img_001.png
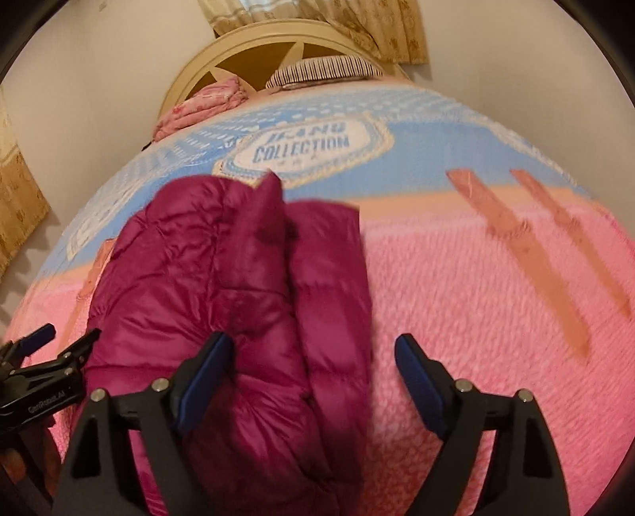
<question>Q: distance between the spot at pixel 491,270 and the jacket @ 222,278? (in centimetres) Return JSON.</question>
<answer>{"value_cm": 19.7}</answer>
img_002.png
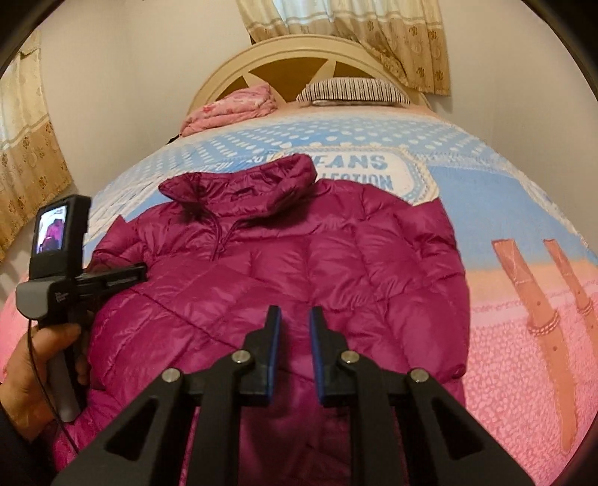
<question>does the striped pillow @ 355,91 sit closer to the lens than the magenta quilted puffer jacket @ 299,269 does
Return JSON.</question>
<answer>{"value": false}</answer>
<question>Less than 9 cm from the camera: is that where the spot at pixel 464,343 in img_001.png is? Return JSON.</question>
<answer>{"value": false}</answer>
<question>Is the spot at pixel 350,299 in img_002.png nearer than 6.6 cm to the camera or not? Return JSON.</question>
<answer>{"value": false}</answer>
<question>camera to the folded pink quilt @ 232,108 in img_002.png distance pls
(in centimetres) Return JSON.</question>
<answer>{"value_cm": 106.5}</answer>
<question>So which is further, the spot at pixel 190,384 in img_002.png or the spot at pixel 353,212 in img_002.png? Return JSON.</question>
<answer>{"value": "spot at pixel 353,212 in img_002.png"}</answer>
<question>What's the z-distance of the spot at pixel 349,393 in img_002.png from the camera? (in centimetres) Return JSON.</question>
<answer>{"value_cm": 6.5}</answer>
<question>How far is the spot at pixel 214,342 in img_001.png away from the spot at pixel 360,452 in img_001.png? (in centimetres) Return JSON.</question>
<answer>{"value_cm": 8.5}</answer>
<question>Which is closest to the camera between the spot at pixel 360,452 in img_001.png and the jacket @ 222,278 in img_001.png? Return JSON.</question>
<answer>{"value": "spot at pixel 360,452 in img_001.png"}</answer>
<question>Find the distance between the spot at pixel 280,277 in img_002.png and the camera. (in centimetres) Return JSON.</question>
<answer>{"value_cm": 17.7}</answer>
